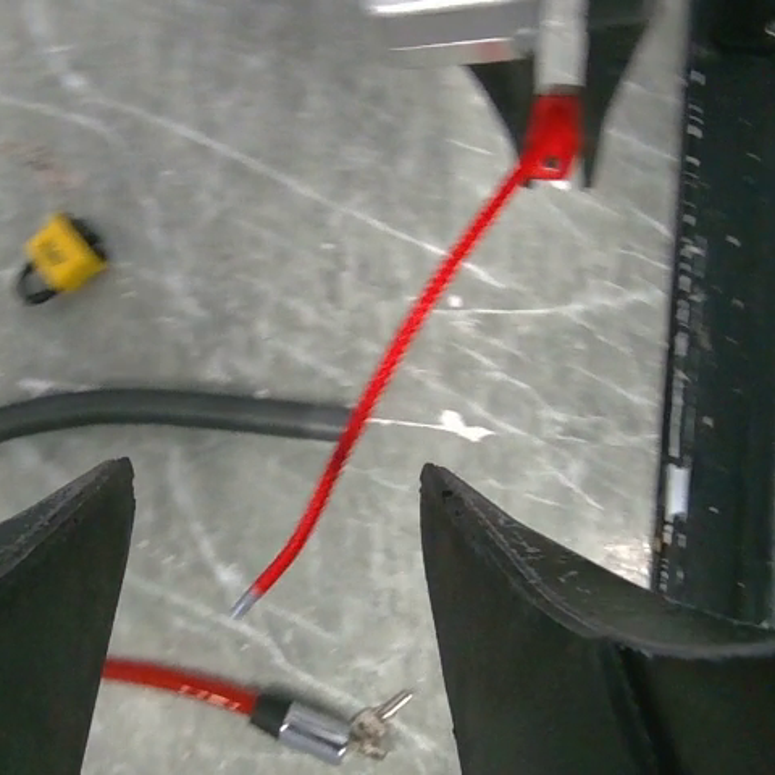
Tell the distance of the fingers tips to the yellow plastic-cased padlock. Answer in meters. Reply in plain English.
About 0.378 m from the yellow plastic-cased padlock.

